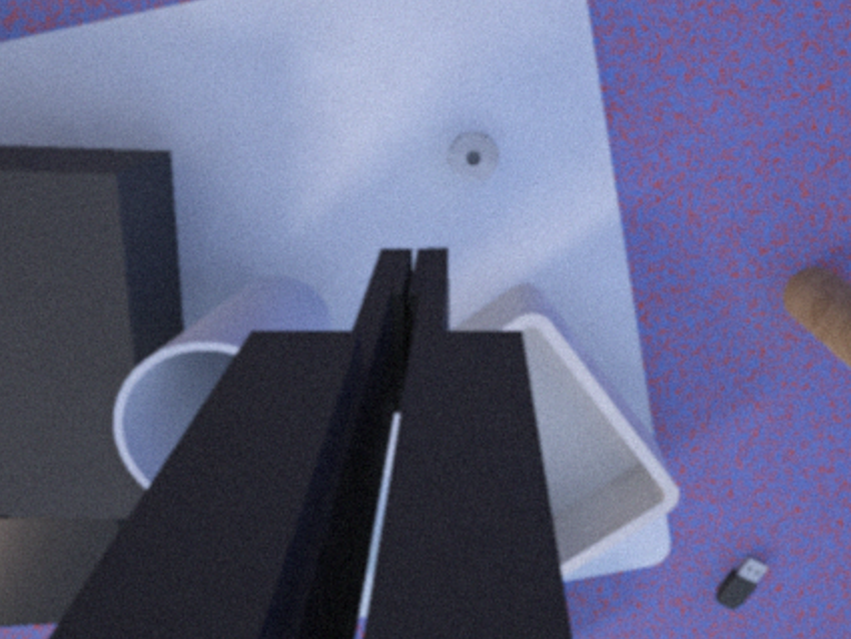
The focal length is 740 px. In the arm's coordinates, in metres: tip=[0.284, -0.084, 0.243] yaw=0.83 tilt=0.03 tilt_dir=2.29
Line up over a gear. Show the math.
Gear: pixel (477, 167)
Spot straight below the gripper: (443, 150)
Offset right in the picture ~ 0.015 m
Offset up in the picture ~ -0.006 m
Picture right, in the arm's axes = (cos(yaw), sin(yaw)) = (cos(0.83), sin(0.83)) = (0.675, 0.738)
Picture up, in the arm's axes = (-sin(yaw), cos(yaw)) = (-0.738, 0.675)
Move = offset right * picture right + offset up * picture up = 0.015 * (0.675, 0.738) + (-0.006) * (-0.738, 0.675) = (0.015, 0.007) m
New position = tip + move = (0.284, -0.084) + (0.015, 0.007) = (0.299, -0.077) m
Length of the move = sqrt(0.015**2 + 0.007**2) = 0.017 m
Lined up to begin with (within 0.02 m)? 0.017 < 0.02, so yes
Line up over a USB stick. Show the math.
USB stick: pixel (739, 581)
Spot straight below the gripper: (443, 150)
Offset right in the picture ~ 0.157 m
Offset up in the picture ~ -0.233 m
Picture right, in the arm's axes = (cos(yaw), sin(yaw)) = (cos(0.83), sin(0.83)) = (0.675, 0.738)
Picture up, in the arm's axes = (-sin(yaw), cos(yaw)) = (-0.738, 0.675)
Move = offset right * picture right + offset up * picture up = 0.157 * (0.675, 0.738) + (-0.233) * (-0.738, 0.675) = (0.278, -0.041) m
New position = tip + move = (0.284, -0.084) + (0.278, -0.041) = (0.562, -0.125) m
Length of the move = sqrt(0.278**2 + (-0.041)**2) = 0.281 m
Lined up to begin with (within 0.02 m)? 0.281 >= 0.02, so no
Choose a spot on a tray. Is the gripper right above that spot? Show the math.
Tray: pixel (581, 435)
Spot straight below the gripper: (443, 150)
Offset right in the picture ~ 0.069 m
Offset up in the picture ~ -0.146 m
Picture right, in the arm's axes = (cos(yaw), sin(yaw)) = (cos(0.83), sin(0.83)) = (0.675, 0.738)
Picture up, in the arm's axes = (-sin(yaw), cos(yaw)) = (-0.738, 0.675)
Move = offset right * picture right + offset up * picture up = 0.069 * (0.675, 0.738) + (-0.146) * (-0.738, 0.675) = (0.154, -0.048) m
New position = tip + move = (0.284, -0.084) + (0.154, -0.048) = (0.438, -0.132) m
Length of the move = sqrt(0.154**2 + (-0.048)**2) = 0.161 m
Lined up (within 0.02 m)? 0.161 >= 0.02, so no
